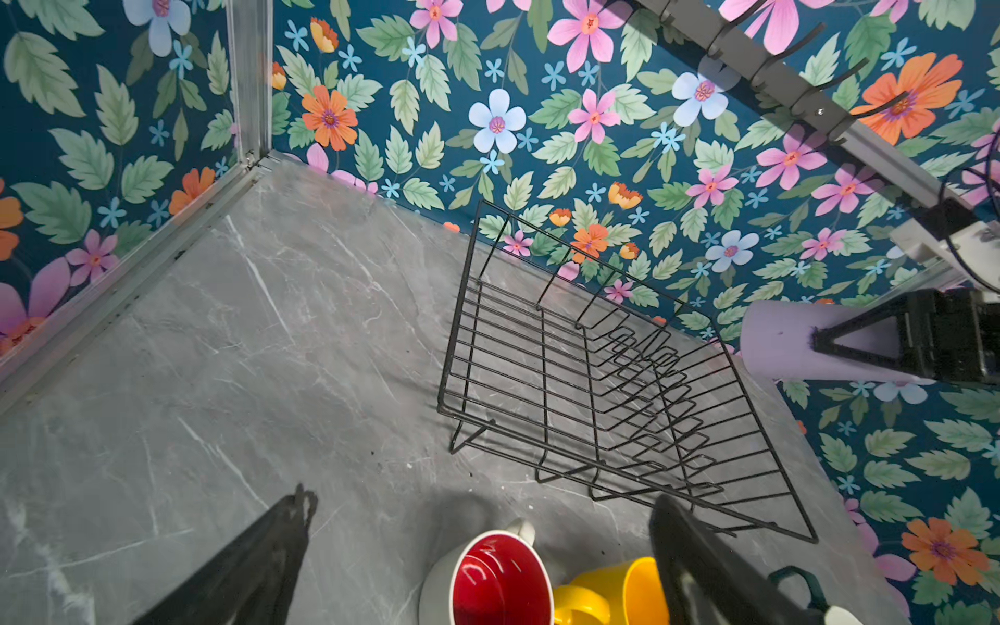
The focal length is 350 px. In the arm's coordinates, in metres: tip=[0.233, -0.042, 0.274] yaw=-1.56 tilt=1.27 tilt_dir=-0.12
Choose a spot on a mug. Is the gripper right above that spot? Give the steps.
Mug: at (487, 584)
Going straight down, the gripper lands: below the picture
Error right in the picture ≈ 0.123 m
Error up in the picture ≈ 0.031 m
Picture right, in the arm's axes = (cos(yaw), sin(yaw)) = (cos(-1.56), sin(-1.56)) = (0.011, -1.000)
Picture up, in the arm's axes = (-sin(yaw), cos(yaw)) = (1.000, 0.011)
Move = error right × picture right + error up × picture up = 0.123 × (0.011, -1.000) + 0.031 × (1.000, 0.011) = (0.032, -0.123) m
New position = tip + move = (0.233, -0.042) + (0.032, -0.123) = (0.265, -0.165) m
Distance to move = √(0.032² + (-0.123)²) = 0.127 m
Lined up (within 0.02 m)? 0.127 ≥ 0.02, so no
